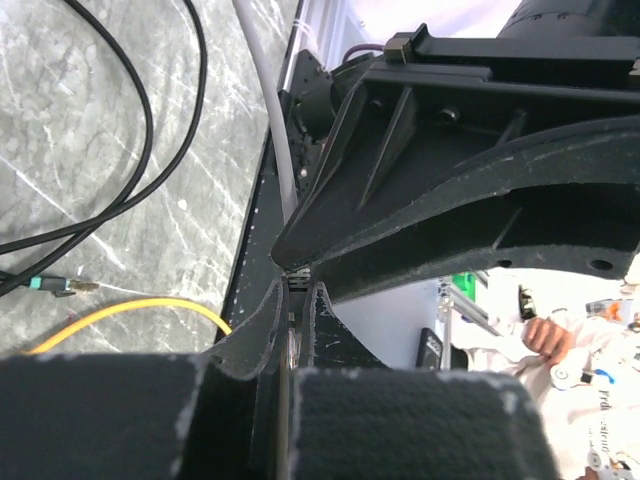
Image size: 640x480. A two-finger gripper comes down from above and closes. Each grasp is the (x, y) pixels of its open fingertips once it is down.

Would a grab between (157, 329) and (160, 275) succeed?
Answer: Yes

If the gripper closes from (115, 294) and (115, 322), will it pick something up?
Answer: Yes

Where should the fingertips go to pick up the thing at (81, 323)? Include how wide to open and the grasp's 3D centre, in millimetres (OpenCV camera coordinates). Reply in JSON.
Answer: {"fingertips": [[143, 286], [143, 320]], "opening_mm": 28, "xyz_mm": [-146, 50, 324]}

